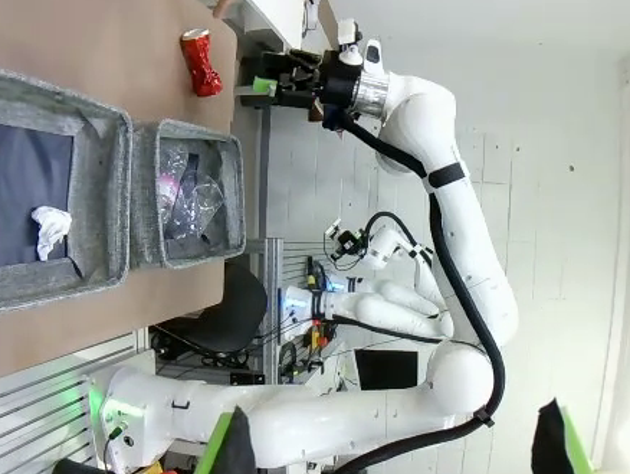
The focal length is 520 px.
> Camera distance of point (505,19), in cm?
About 297.6cm.
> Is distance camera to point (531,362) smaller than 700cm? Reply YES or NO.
YES.
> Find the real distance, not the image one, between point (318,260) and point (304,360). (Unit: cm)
About 51.9cm.
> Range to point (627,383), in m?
About 2.933m.
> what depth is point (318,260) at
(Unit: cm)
About 258.7cm.
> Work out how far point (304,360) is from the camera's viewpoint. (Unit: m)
About 2.336m.
